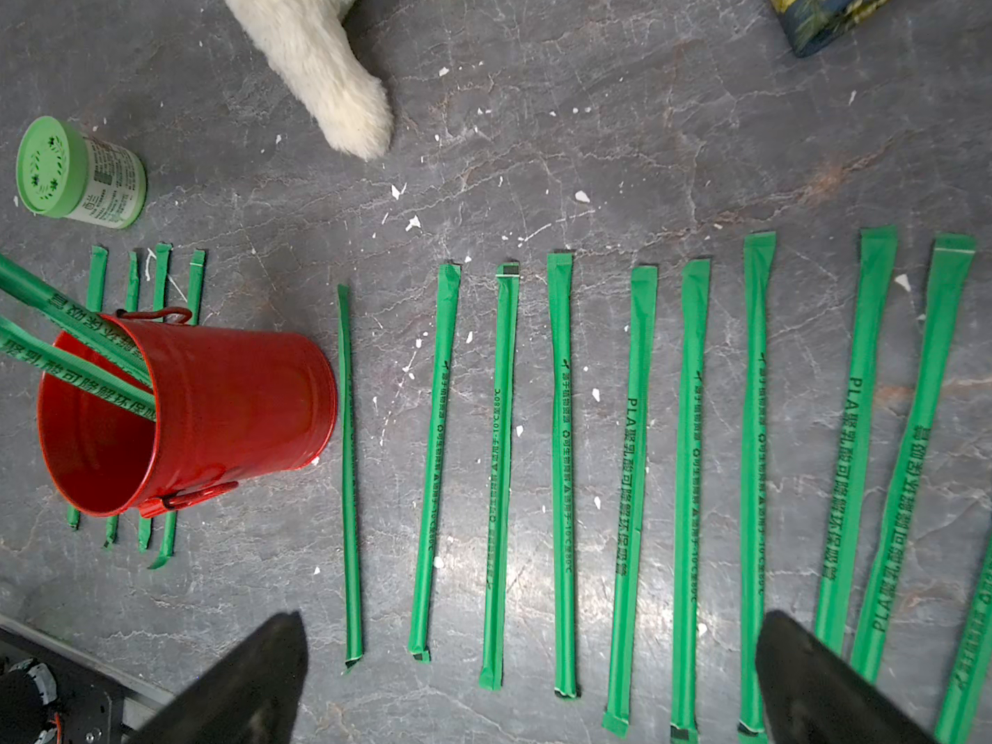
How far away from the viewer does the laid-out straws @ column 689, row 456 sit? No need to be exact. Say it as you would aloud.
twenty-four centimetres
Do I correct left or right to get aligned with the laid-out straws @ column 689, row 456?
right
